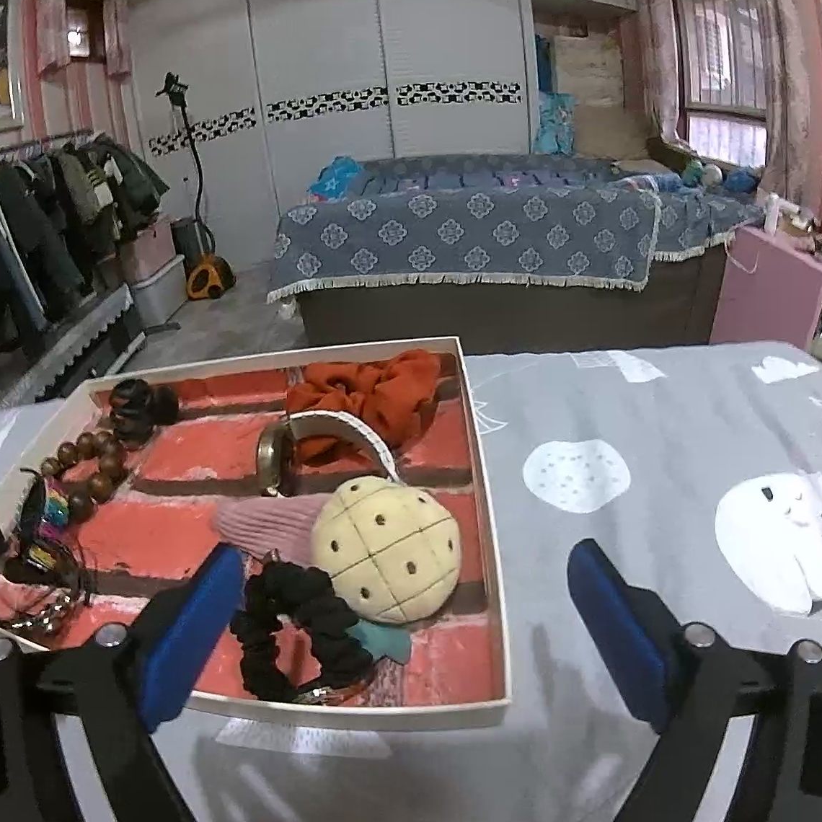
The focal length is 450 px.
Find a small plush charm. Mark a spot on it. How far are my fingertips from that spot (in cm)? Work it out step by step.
Where the fingertips would meet: at (406, 540), depth ≈ 12.9 cm
Small plush charm: at (387, 545), depth ≈ 16.0 cm
Forward = object depth - fingertip depth = 16.0 - 12.9 = 3.1 cm
Right of the fingertips ≈ -0.7 cm
Down from the fingertips ≈ 1.0 cm
Straight-line distance = √(forward² + right² + down²) = √(3.1² + (-0.7)² + 1.0²) = 3.3 cm
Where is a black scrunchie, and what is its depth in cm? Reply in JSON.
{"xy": [291, 591], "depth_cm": 14.9}
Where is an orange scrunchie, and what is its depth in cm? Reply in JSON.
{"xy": [391, 396], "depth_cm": 24.5}
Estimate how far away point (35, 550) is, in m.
0.176
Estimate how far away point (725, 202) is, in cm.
121.1
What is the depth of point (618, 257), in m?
1.328
